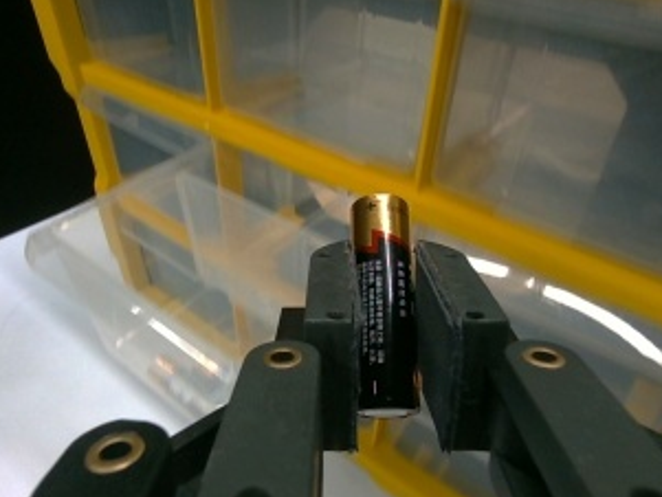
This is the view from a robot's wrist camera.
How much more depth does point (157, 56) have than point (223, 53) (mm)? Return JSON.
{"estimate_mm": 35}

